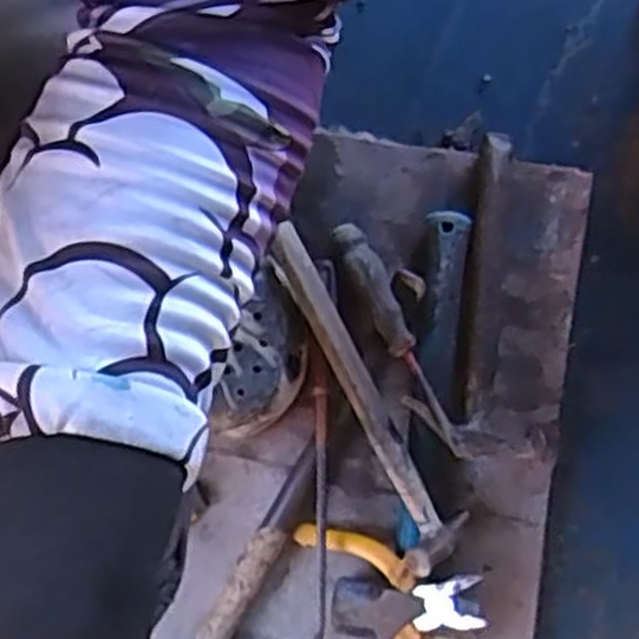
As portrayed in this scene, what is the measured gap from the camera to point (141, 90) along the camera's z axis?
11.68 inches

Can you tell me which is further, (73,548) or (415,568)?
(415,568)

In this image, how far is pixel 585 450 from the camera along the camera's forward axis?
72.7 cm

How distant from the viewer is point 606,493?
28.31 inches

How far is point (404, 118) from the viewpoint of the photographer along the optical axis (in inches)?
34.90

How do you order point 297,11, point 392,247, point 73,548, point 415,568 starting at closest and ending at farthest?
point 73,548 → point 297,11 → point 415,568 → point 392,247

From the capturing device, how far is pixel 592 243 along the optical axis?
727 millimetres

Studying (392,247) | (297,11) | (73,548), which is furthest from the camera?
(392,247)

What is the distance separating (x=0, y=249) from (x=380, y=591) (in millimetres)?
453

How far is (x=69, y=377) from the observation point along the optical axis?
0.857 ft

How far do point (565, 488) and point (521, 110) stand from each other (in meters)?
0.338

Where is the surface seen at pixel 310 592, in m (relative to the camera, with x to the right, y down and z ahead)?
(-0.005, 0.201, 0.703)

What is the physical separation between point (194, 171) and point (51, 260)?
5.2 cm

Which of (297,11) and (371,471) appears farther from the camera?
(371,471)

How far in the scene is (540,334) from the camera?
27.83 inches

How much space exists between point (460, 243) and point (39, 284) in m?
0.456

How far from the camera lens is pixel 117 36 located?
12.29 inches

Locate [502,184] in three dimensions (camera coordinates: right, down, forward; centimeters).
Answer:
(14.7, -10.8, 69.2)

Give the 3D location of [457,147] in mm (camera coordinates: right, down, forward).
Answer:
(117, -146, 728)

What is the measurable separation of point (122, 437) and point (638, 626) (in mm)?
578

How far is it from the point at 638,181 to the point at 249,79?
1.682 feet

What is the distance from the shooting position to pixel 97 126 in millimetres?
295

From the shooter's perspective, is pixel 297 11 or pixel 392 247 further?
pixel 392 247
